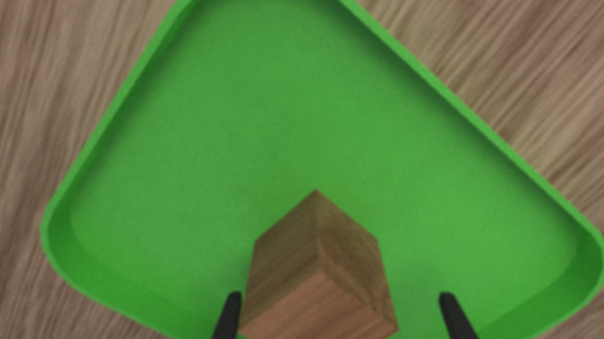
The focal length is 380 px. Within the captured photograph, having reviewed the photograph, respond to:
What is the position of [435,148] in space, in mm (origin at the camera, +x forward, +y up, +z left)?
(132, 8, -46)

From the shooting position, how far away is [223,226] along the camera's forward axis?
0.495 feet

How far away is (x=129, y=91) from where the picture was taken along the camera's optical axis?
11.1 cm

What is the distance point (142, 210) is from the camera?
14.8 cm

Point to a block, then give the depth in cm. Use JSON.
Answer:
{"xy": [317, 289], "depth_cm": 10.9}

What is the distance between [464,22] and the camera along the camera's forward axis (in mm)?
114

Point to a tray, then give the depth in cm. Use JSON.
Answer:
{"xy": [291, 129], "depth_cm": 13.0}

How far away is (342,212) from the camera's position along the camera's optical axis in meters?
0.145

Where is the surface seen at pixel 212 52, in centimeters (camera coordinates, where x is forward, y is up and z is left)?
(11.7, 3.6, 2.7)

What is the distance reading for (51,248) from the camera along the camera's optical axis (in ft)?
0.461

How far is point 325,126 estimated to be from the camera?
0.129 m

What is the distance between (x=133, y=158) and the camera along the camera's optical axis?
136 mm
